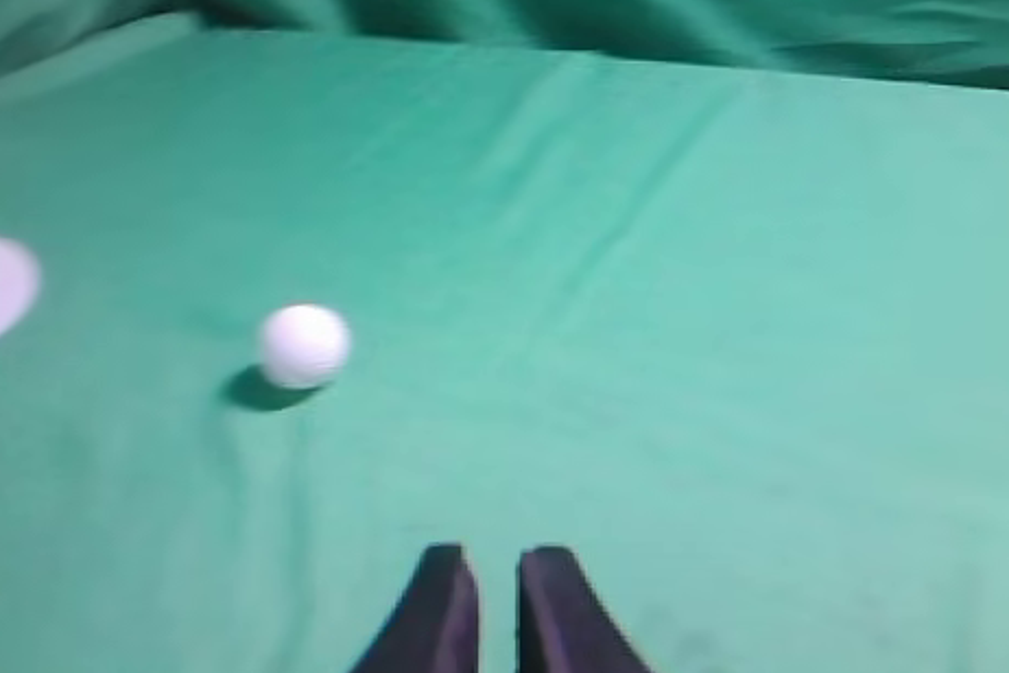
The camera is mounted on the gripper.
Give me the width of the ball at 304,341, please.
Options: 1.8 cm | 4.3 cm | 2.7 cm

4.3 cm

